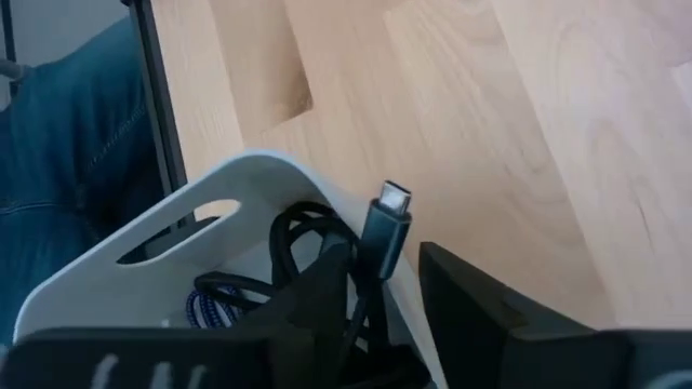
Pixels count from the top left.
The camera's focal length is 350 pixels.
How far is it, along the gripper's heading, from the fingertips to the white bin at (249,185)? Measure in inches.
0.5 in ahead.
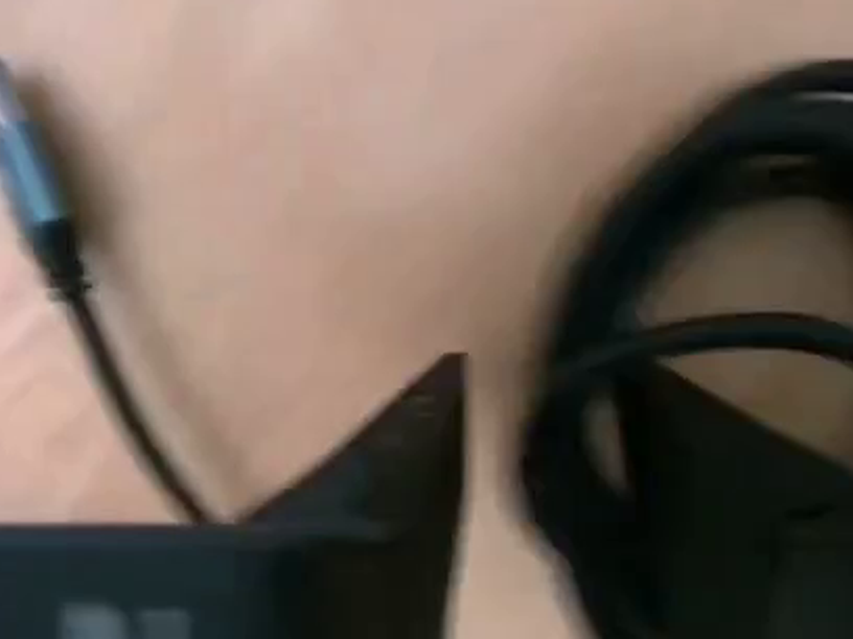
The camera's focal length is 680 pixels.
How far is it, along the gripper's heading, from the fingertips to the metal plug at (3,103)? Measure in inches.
0.9 in ahead.
